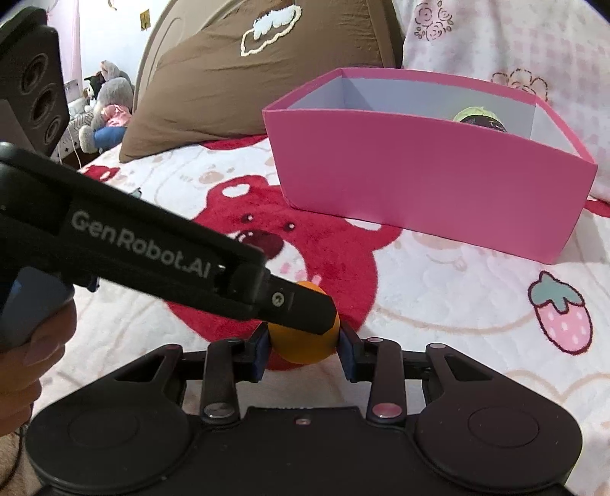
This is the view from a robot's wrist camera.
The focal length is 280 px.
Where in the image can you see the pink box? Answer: x=419, y=176
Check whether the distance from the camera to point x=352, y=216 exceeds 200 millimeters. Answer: Yes.
